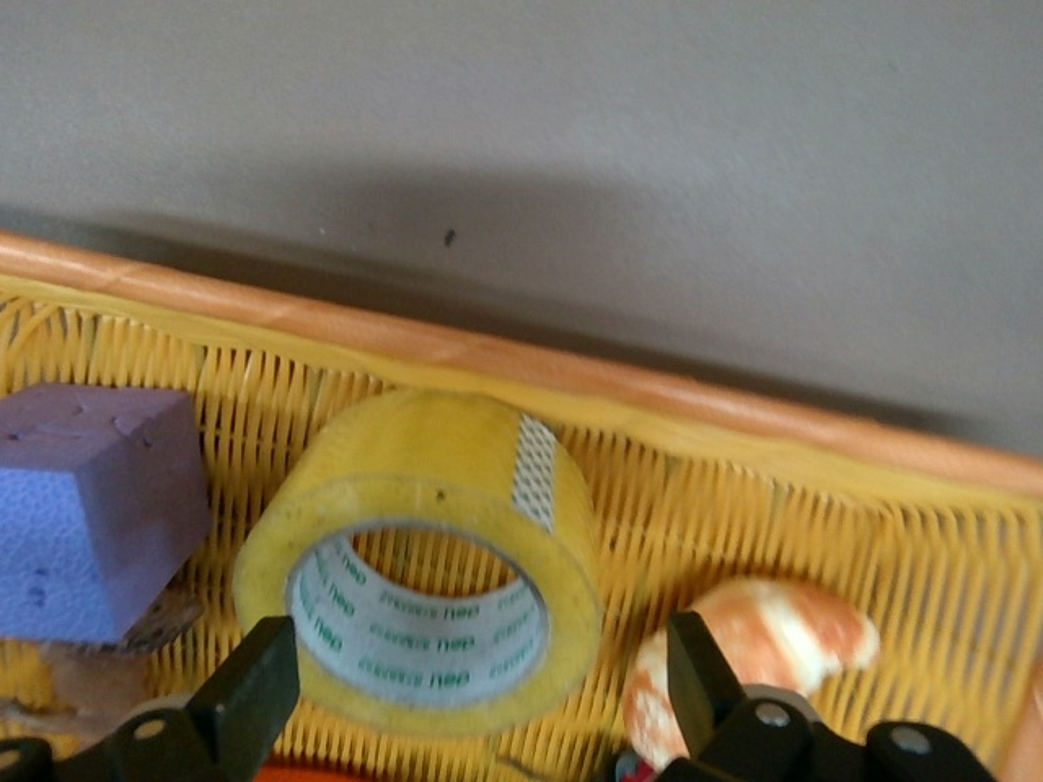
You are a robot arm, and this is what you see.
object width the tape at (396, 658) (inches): 3.9
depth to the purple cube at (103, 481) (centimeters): 18.5
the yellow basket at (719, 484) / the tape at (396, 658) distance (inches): 5.0
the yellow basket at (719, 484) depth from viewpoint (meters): 0.223
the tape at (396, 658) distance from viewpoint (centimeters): 21.5
